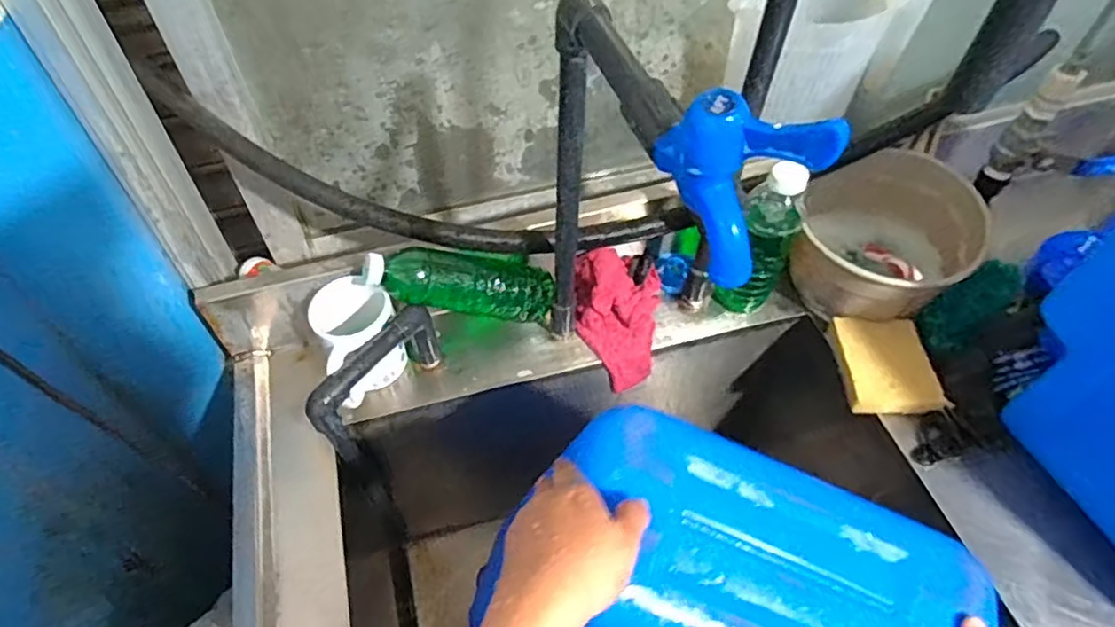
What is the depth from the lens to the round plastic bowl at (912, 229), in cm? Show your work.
Edge pixels: (790, 248), (988, 247)
Real size parallel to the image plane: about 19.8 cm
Size in pixels = sqrt((988 - 790)^2 + (248 - 247)^2) = 198 px
Focal length: about 640 px
Distance from the camera = focal length * real size / size in pixels = 640 * 19.8 / 198 = 64.0 cm
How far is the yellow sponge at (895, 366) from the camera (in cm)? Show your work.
Edge pixels: (830, 321), (949, 405)
Real size parallel to the image plane: about 14.3 cm
Size in pixels = sqrt((949 - 830)^2 + (405 - 321)^2) = 146 px
Distance from the camera = focal length * real size / size in pixels = 640 * 14.3 / 146 = 62.7 cm
